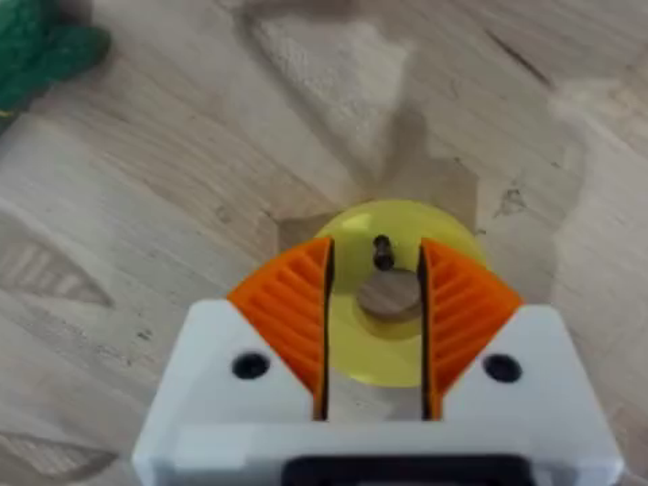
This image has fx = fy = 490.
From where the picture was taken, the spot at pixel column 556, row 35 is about 7 in away.
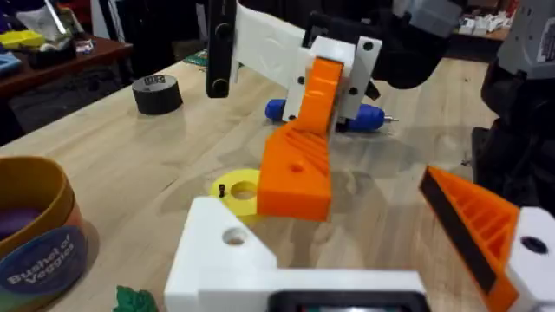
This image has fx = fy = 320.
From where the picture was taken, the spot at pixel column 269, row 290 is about 4 in away.
